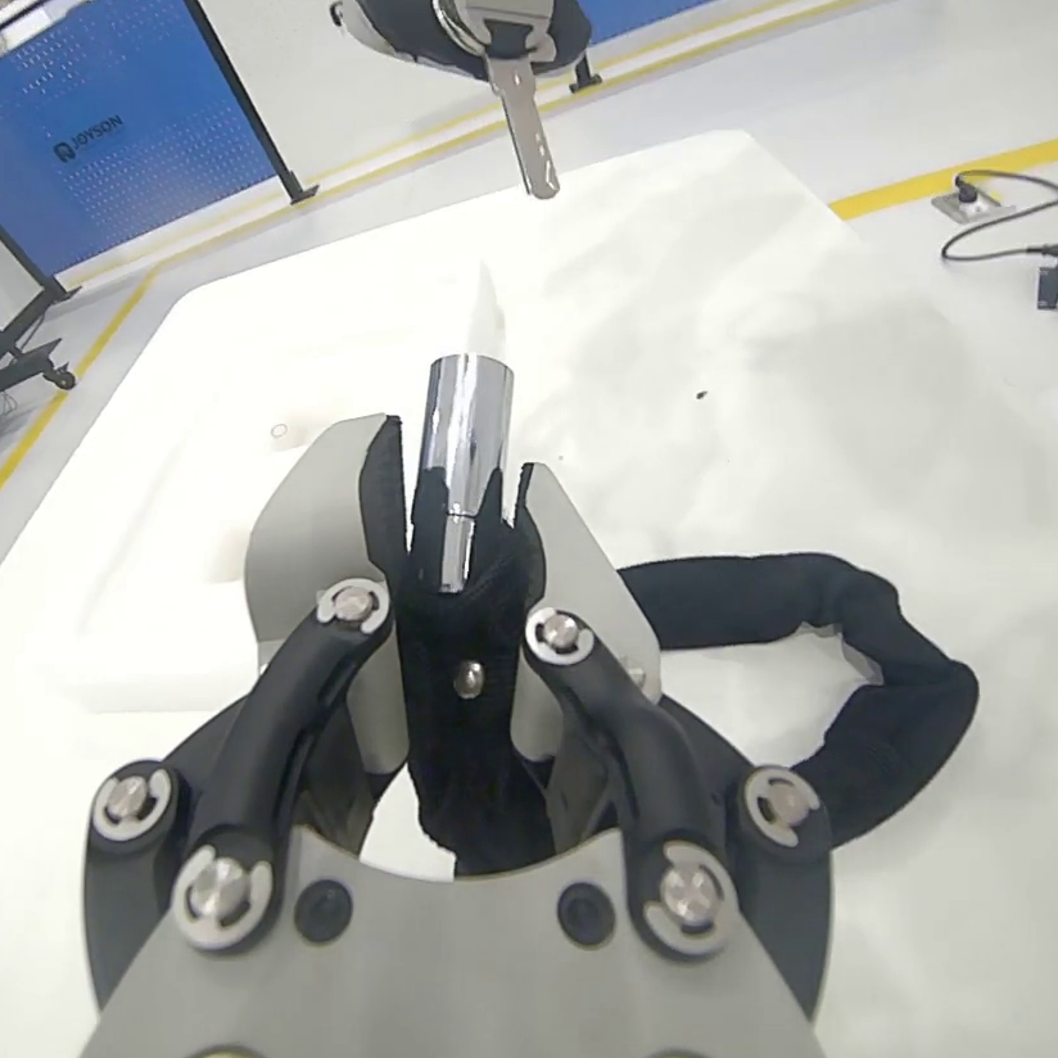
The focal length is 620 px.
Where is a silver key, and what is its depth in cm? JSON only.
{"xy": [511, 75], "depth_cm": 13.3}
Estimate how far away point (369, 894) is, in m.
0.060
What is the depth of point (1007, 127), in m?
1.415
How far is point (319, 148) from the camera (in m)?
2.882
